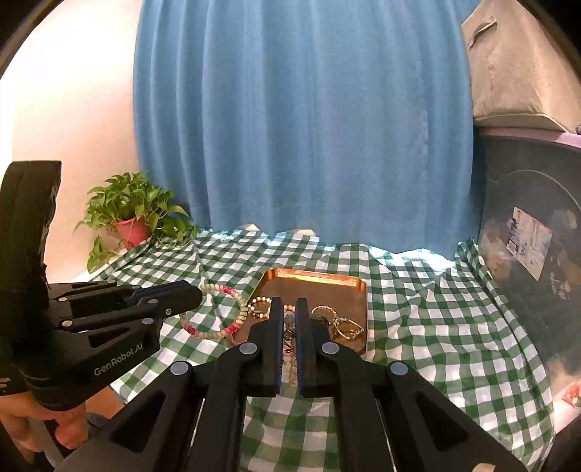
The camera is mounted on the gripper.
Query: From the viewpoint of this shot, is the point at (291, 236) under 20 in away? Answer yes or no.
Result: No
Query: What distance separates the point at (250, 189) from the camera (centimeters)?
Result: 74.7 cm
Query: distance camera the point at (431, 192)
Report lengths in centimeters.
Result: 52.0 cm
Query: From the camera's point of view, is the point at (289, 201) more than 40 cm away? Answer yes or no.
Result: Yes
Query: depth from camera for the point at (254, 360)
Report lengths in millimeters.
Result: 71 mm
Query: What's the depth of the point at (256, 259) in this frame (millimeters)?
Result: 652 mm
